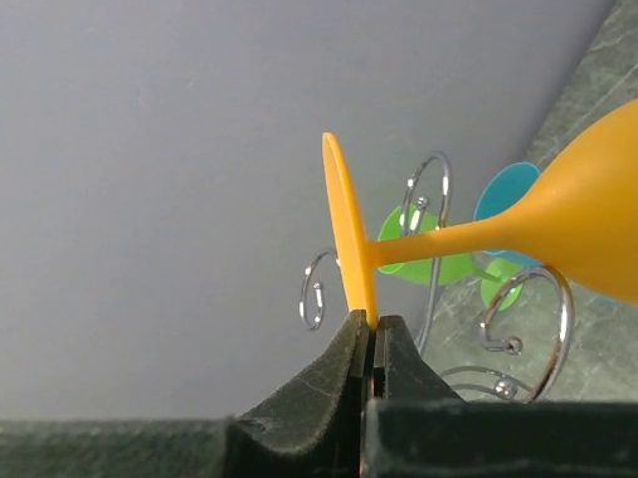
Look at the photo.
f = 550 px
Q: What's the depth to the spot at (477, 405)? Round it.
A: 3 cm.
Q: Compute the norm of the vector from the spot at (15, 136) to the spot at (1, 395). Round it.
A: 32 cm.
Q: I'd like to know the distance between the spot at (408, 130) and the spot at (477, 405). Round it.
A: 68 cm.
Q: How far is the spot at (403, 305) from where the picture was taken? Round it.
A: 79 cm.
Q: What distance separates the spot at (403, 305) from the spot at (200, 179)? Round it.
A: 33 cm.
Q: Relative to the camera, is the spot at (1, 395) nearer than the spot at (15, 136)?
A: Nope.
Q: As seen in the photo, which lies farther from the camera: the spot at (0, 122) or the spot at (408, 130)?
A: The spot at (408, 130).
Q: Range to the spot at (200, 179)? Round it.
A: 66 cm.
